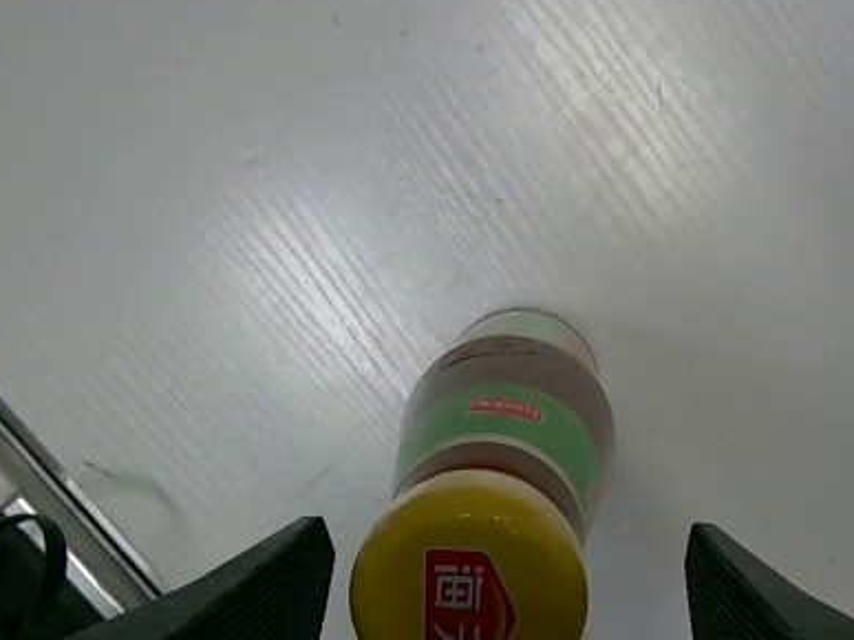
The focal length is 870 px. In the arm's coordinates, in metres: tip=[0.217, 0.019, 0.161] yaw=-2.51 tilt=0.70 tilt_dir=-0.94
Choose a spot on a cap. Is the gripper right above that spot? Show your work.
Cap: at (468, 588)
Where the gripper would land: (502, 536)
Gap right in the image ≈ -0.003 m
Gap up in the image ≈ 0.002 m
Image right, in the arm's axes = (cos(yaw), sin(yaw)) = (cos(-2.51), sin(-2.51)) = (-0.807, -0.590)
Image up, in the arm's axes = (-sin(yaw), cos(yaw)) = (0.590, -0.807)
Move = gap right × image right + gap up × image up = -0.003 × (-0.807, -0.590) + 0.002 × (0.590, -0.807) = (0.004, 0.000) m
New position = tip + move = (0.217, 0.019) + (0.004, 0.000) = (0.221, 0.019) m
Distance to move = √(0.004² + 0.000²) = 0.004 m
Lined up (within 0.02 m)? 0.004 < 0.02, so yes
